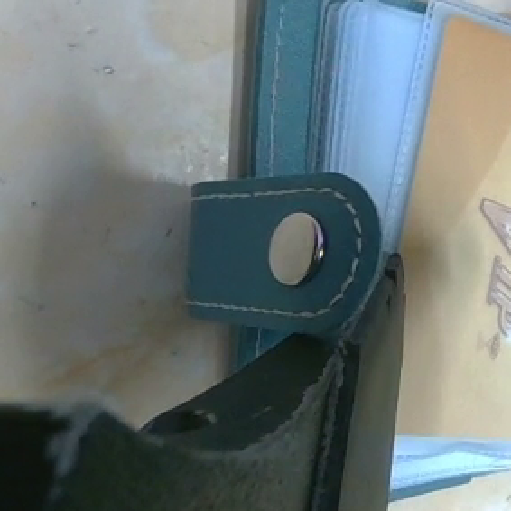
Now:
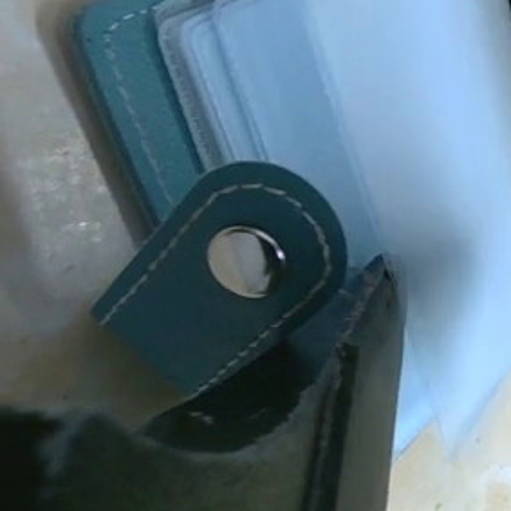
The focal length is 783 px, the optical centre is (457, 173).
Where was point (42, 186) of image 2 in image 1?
[161, 172]
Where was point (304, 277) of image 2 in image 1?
moved
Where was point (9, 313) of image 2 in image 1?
[133, 277]
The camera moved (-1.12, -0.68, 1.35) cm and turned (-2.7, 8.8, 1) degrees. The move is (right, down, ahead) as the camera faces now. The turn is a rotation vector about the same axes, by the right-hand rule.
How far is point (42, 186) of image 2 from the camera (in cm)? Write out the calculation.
Match in image 1: (161, 172)
Lens distortion: small
Corrected for the turn = (161, 172) rotated by (2.7, -8.8, -1) degrees = (13, 140)
Shift in y = 140 - 186 = -46 px
Pixels from centre = 140 - 173 = -33 px
Depth = (focal length * move down - pixels from centre * move ahead) / shift = (783 * (-0.68) - (-33) * 1.35) / (-46) = (-532.44 - (-44.55)) / (-46) = -487.89 / (-46) = 10.6 cm
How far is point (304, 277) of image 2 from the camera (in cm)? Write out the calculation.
Match in image 1: it moved, so can't triangulate
Estimated depth ~ 11.5 cm
